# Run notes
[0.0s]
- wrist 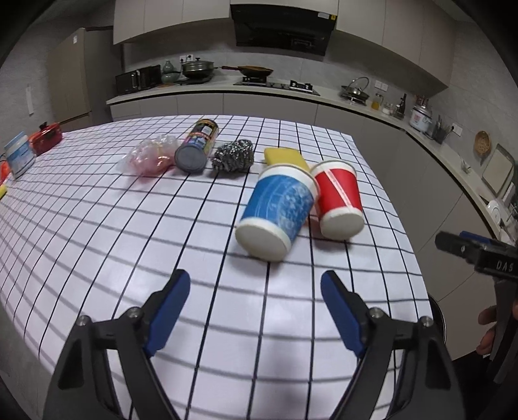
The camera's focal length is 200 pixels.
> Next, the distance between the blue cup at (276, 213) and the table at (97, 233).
22.6 cm
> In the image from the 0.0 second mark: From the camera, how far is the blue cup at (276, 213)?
17.0 cm
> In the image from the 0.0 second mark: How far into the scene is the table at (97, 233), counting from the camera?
20.1 cm
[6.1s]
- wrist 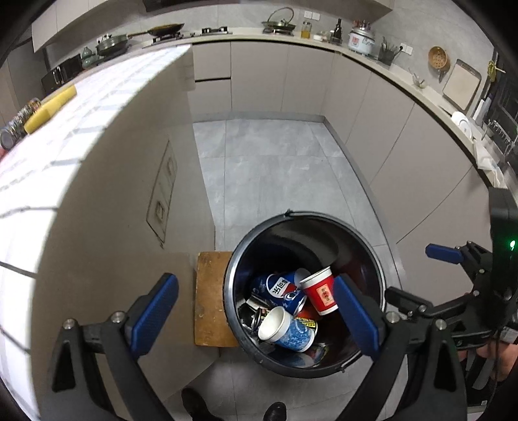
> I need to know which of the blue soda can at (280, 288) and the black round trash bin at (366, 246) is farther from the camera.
the blue soda can
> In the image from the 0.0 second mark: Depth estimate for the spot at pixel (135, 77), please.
133.0 cm
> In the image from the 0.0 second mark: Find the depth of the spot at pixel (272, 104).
138.8 cm
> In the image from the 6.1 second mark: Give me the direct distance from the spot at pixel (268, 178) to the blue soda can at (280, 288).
96.4 cm
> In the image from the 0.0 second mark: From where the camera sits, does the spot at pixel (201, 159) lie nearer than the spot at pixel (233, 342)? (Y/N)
N
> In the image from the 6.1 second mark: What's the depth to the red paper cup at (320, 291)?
33.3 cm
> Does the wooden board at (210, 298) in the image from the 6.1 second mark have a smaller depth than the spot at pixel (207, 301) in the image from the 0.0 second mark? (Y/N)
N
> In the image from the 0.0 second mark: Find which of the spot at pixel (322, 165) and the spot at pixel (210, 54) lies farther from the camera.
the spot at pixel (210, 54)
